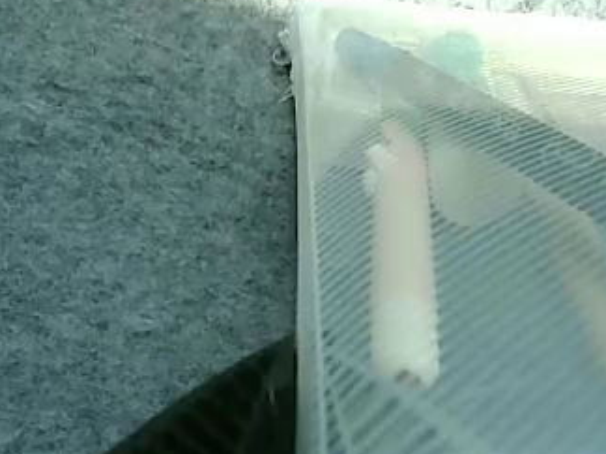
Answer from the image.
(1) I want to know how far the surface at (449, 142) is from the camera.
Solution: 23.1 cm
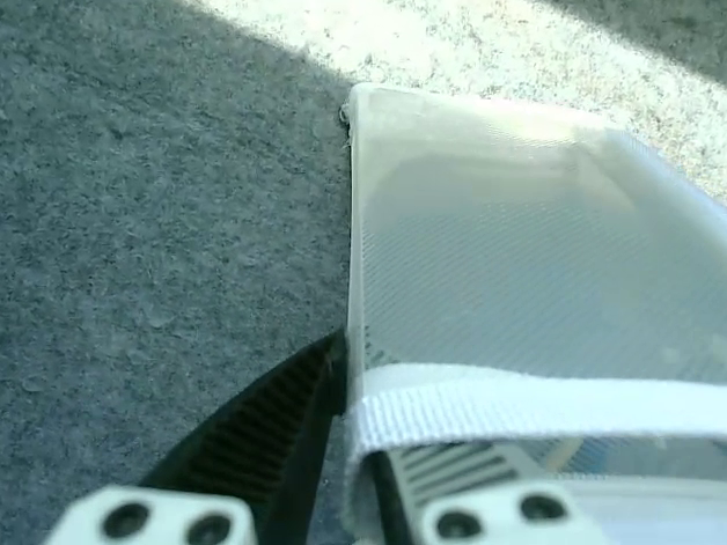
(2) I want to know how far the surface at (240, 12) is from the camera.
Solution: 26.7 cm
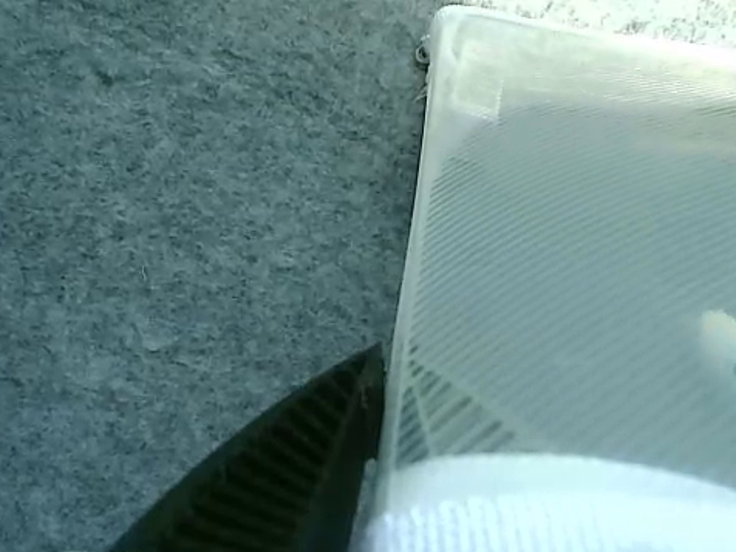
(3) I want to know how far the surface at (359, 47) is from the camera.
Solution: 25.2 cm
